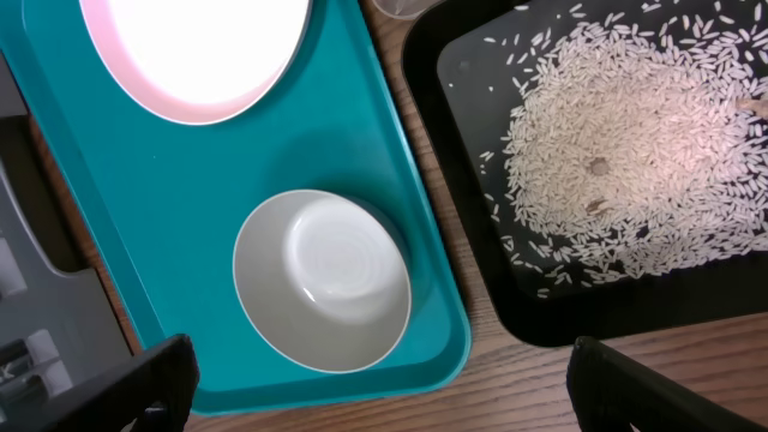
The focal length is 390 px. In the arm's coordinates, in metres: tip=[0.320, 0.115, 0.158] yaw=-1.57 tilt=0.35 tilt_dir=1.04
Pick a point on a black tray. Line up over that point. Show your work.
Black tray: at (715, 292)
Spot straight below the gripper: (457, 213)
Offset right in the image ≈ 0.132 m
Offset up in the image ≈ -0.029 m
Image right, in the arm's axes = (cos(yaw), sin(yaw)) = (cos(-1.57), sin(-1.57)) = (0.001, -1.000)
Image up, in the arm's axes = (-sin(yaw), cos(yaw)) = (1.000, 0.001)
Move = offset right * image right + offset up * image up = 0.132 * (0.001, -1.000) + (-0.029) * (1.000, 0.001) = (-0.029, -0.132) m
New position = tip + move = (0.320, 0.115) + (-0.029, -0.132) = (0.291, -0.017) m
Length of the move = sqrt((-0.029)^2 + (-0.132)^2) = 0.135 m
Lined up before moving (within 0.02 m)? 0.135 >= 0.02, so no
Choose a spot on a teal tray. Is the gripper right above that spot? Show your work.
Teal tray: at (169, 180)
Spot straight below the gripper: (457, 213)
Offset right in the image ≈ -0.237 m
Offset up in the image ≈ 0.004 m
Image right, in the arm's axes = (cos(yaw), sin(yaw)) = (cos(-1.57), sin(-1.57)) = (0.001, -1.000)
Image up, in the arm's axes = (-sin(yaw), cos(yaw)) = (1.000, 0.001)
Move = offset right * image right + offset up * image up = -0.237 * (0.001, -1.000) + 0.004 * (1.000, 0.001) = (0.004, 0.237) m
New position = tip + move = (0.320, 0.115) + (0.004, 0.237) = (0.324, 0.352) m
Length of the move = sqrt(0.004^2 + 0.237^2) = 0.237 m
Lined up (within 0.02 m)? 0.237 >= 0.02, so no
